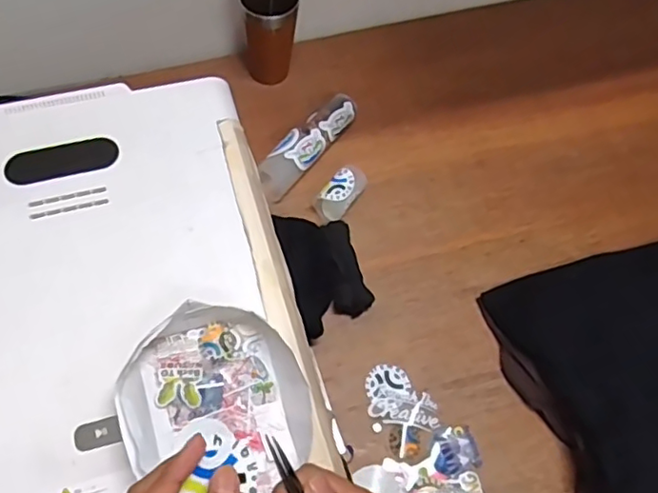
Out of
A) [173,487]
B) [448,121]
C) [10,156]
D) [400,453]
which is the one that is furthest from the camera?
[448,121]

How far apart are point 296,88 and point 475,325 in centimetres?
45.7

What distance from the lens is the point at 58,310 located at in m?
0.581

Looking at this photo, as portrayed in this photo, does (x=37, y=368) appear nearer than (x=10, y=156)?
Yes

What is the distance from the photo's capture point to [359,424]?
2.404ft

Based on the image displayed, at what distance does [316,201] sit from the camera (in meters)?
0.841

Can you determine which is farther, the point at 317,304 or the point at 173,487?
the point at 317,304

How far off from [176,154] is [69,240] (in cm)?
15.0

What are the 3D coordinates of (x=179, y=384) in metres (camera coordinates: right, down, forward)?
(-0.137, 0.127, 0.539)

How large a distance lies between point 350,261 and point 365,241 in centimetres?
4.4

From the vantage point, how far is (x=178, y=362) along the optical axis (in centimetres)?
55.4

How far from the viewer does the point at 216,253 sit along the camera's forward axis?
24.51 inches

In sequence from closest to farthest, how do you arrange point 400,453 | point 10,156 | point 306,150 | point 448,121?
point 10,156 < point 400,453 < point 306,150 < point 448,121

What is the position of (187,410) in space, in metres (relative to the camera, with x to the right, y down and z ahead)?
(-0.131, 0.151, 0.540)

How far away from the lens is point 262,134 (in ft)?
3.018

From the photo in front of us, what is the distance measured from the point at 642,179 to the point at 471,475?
520 millimetres

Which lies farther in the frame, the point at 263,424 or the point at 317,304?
the point at 317,304

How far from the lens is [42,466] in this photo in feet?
1.692

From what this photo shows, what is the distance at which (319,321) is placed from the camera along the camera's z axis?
74.9 centimetres

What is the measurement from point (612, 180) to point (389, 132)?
335 millimetres

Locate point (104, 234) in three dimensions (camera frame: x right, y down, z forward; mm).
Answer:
(-240, -13, 620)

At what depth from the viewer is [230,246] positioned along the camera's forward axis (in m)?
0.626

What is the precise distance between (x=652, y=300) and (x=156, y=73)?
82.6 cm
